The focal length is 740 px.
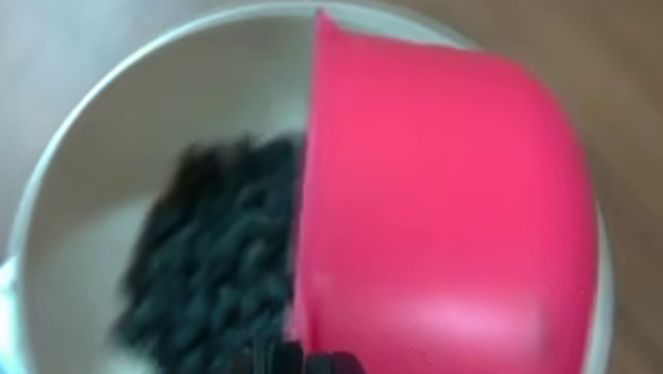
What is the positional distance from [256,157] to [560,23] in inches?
7.02

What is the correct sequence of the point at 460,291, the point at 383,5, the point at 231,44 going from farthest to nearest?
the point at 383,5 > the point at 231,44 > the point at 460,291

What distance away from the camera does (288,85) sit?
0.26 m

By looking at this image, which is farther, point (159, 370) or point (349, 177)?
point (159, 370)

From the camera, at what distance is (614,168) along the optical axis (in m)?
0.34

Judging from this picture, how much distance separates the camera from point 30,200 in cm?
20.6

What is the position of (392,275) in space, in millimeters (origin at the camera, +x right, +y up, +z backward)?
(8, -12, -103)

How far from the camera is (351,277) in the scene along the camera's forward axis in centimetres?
10.2

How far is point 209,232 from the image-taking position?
0.25m

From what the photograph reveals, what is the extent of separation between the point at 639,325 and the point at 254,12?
213 mm

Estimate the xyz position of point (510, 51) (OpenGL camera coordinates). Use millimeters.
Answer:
(85, 65, -352)

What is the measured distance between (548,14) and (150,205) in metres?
0.22

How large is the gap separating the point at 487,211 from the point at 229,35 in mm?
147

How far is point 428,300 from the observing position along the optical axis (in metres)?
0.10

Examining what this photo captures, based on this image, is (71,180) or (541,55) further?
(541,55)

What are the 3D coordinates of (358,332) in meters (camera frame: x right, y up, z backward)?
(0.004, -0.019, -0.102)

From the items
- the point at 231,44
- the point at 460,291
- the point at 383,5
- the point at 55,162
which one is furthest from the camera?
the point at 383,5

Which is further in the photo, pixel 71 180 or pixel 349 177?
pixel 71 180

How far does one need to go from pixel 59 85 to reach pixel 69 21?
0.03 m

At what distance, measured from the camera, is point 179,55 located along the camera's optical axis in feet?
0.75

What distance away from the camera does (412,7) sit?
35.3cm

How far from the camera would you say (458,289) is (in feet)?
0.34

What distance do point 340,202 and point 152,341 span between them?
0.510ft
